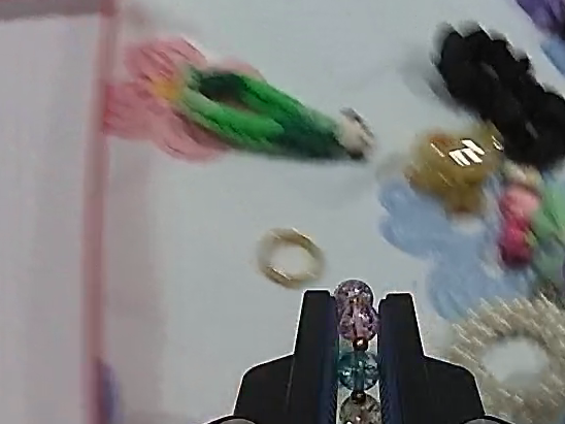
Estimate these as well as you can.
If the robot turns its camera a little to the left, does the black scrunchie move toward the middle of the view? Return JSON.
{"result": "no"}
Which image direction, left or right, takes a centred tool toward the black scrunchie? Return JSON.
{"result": "right"}
